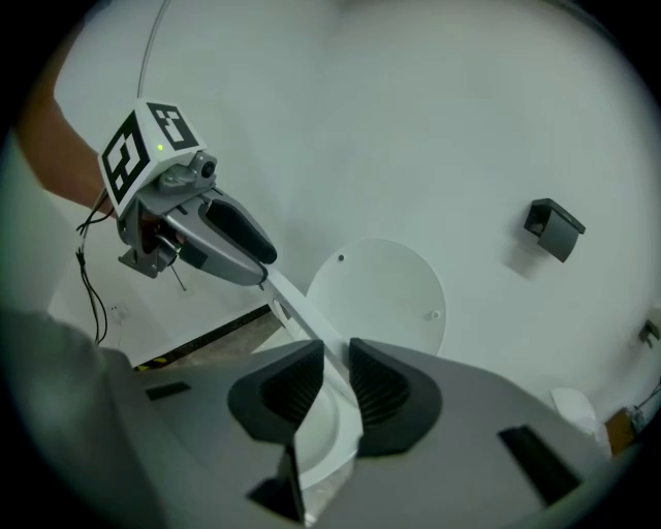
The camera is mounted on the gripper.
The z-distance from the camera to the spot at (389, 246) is 33 centimeters.
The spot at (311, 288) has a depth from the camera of 46 centimeters.
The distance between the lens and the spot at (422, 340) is 28 centimeters.
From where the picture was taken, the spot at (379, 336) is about 34 centimeters away.
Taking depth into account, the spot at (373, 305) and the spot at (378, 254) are 12 centimeters apart.
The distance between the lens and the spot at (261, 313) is 103 centimeters.
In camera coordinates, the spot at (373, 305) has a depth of 36 centimeters.
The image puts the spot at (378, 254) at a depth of 34 centimeters.
